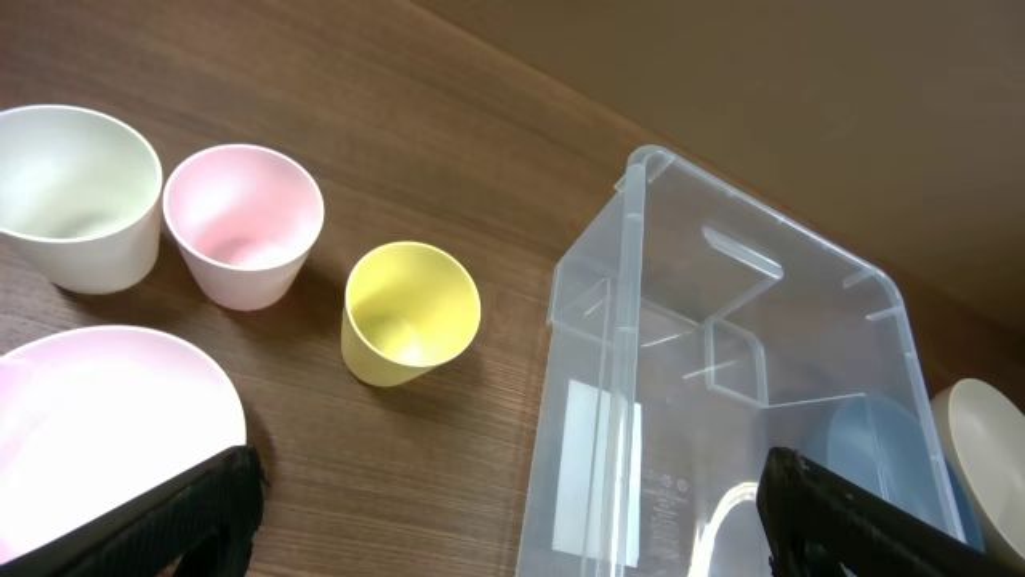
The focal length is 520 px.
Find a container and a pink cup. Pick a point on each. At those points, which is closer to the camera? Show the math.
Container: at (731, 330), depth ≈ 50.7 cm
Pink cup: at (244, 201), depth ≈ 31.5 cm
Depths: 31.5 < 50.7
Closer: pink cup
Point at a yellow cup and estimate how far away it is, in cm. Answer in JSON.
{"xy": [410, 319], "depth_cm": 36.3}
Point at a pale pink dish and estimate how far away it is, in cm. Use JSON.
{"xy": [119, 399], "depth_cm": 27.5}
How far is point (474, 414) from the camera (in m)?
0.367
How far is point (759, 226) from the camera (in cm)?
39.9
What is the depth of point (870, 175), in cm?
61.1
